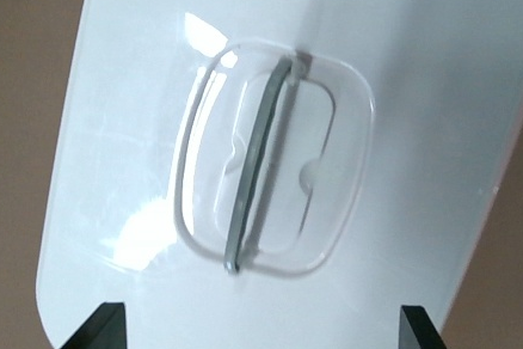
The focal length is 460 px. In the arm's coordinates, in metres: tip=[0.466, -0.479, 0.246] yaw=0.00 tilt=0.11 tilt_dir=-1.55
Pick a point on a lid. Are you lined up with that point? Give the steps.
Lid: at (305, 72)
Spot straight below the gripper: (275, 210)
Error right in the picture ~ 0.018 m
Error up in the picture ~ 0.079 m
Picture right, in the arm's axes = (cos(yaw), sin(yaw)) = (cos(0.00), sin(0.00)) = (1.000, 0.000)
Picture up, in the arm's axes = (-sin(yaw), cos(yaw)) = (0.000, 1.000)
Move = error right * picture right + error up * picture up = 0.018 * (1.000, 0.000) + 0.079 * (0.000, 1.000) = (0.018, 0.079) m
New position = tip + move = (0.466, -0.479) + (0.018, 0.079) = (0.484, -0.400) m
Distance to move = sqrt(0.018**2 + 0.079**2) = 0.081 m
Lined up (within 0.02 m)? 0.081 >= 0.02, so no
